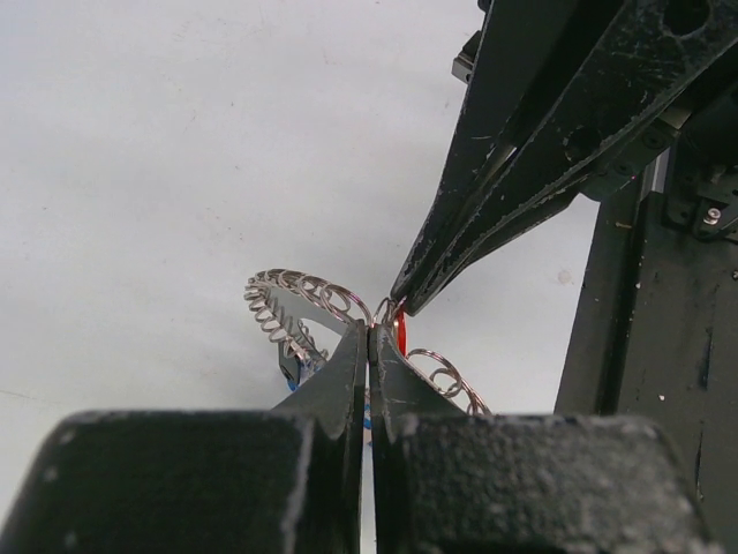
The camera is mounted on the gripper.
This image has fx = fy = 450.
(1) depth from camera for point column 663, row 275
Report lengths in cm.
Solution: That's 37.3 centimeters.
(2) Is point column 170, row 361 nearer to the point the photo was taken from than point column 175, row 40?
Solution: yes
(3) point column 555, row 36 further than 4 centimeters from cam
Solution: yes
(4) Out of point column 705, row 196 and point column 464, row 155, which one is the farther away?
Solution: Farther: point column 705, row 196
